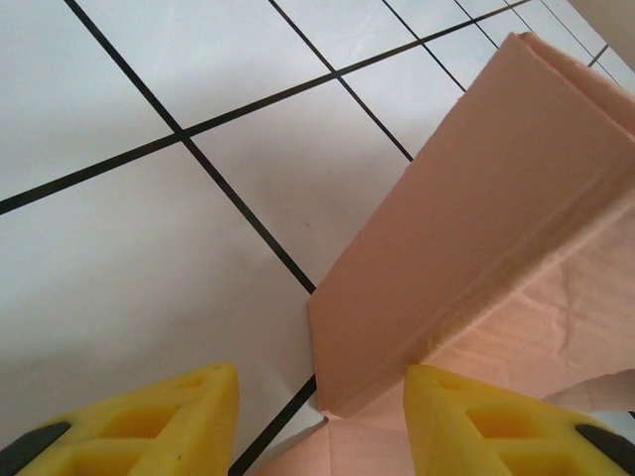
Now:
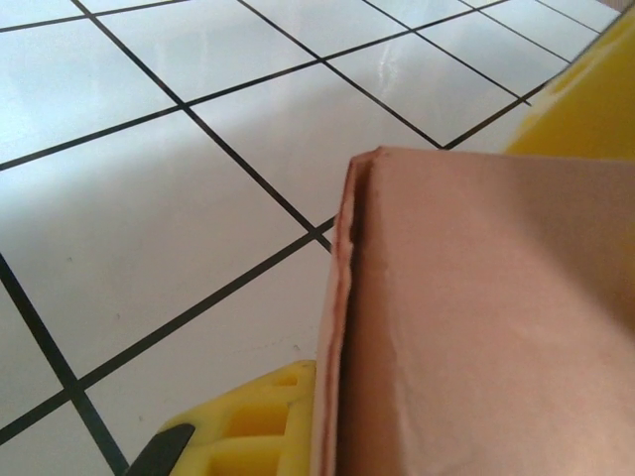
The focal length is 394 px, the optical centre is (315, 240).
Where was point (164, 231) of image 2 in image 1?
[364, 204]
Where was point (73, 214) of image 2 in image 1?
[293, 180]
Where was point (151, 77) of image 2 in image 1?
[299, 35]
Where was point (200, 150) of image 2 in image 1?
[364, 125]
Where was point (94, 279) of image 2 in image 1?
[332, 244]
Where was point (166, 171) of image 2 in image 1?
[346, 143]
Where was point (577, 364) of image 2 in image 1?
out of view
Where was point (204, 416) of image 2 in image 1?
on the gripper
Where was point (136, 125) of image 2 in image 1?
[307, 90]
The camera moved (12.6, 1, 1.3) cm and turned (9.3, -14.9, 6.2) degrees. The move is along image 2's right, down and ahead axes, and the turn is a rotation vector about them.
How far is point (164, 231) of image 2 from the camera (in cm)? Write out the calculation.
Same point in image 1: (364, 204)
Lens distortion: small
Without the rotation = (364, 204) rotated by (-9.3, 14.9, -6.2) degrees = (473, 257)
Disparity in x = 473 - 164 = 309 px
Pixels from centre = 473 - 315 = 158 px
Depth = (focal length · move right - pixels from centre · move ahead) / disparity = (394 · 12.6 - 158 · 1.3) / 309 = (4964.4 - 205.4) / 309 = 4759 / 309 = 15.4 cm
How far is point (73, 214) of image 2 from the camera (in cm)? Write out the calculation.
Same point in image 1: (293, 180)
Lens distortion: small
Without the rotation = (293, 180) rotated by (-9.3, 14.9, -6.2) degrees = (393, 241)
Disparity in x = 393 - 73 = 320 px
Pixels from centre = 393 - 315 = 78 px
Depth = (focal length · move right - pixels from centre · move ahead) / disparity = (394 · 12.6 - 78 · 1.3) / 320 = (4964.4 - 101.4) / 320 = 4863 / 320 = 15.2 cm
